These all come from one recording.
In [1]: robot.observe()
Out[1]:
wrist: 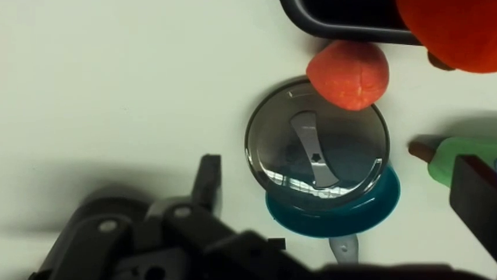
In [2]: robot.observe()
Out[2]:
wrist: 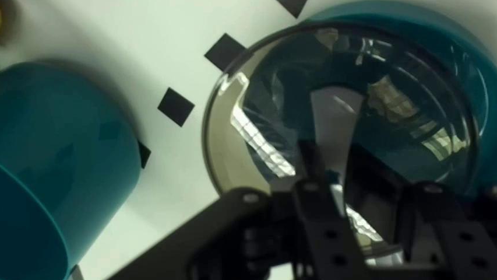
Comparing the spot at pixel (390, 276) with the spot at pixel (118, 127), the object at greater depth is the spot at pixel (118, 127).
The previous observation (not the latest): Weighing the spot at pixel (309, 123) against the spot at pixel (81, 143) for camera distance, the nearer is the spot at pixel (309, 123).
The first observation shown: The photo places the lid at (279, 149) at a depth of 32.7 cm.
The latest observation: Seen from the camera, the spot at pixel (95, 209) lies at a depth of 23.4 cm.
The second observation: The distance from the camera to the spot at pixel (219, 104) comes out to 18.1 cm.
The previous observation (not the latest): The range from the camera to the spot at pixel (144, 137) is 36.3 cm.
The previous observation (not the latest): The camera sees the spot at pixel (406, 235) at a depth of 44.7 cm.
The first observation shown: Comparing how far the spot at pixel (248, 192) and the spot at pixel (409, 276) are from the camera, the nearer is the spot at pixel (409, 276).
